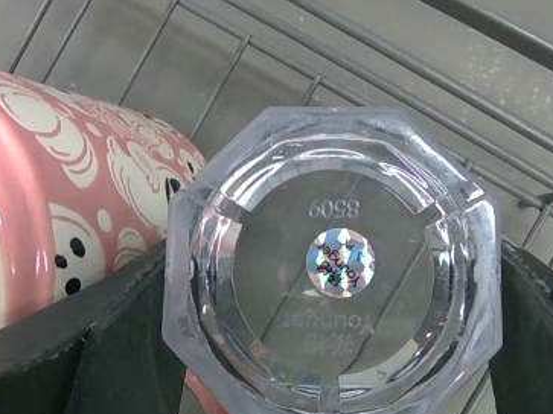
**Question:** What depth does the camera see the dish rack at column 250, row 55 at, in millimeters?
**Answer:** The dish rack at column 250, row 55 sits about 234 millimetres away.

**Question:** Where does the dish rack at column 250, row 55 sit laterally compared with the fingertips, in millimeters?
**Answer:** About 35 millimetres to the left.

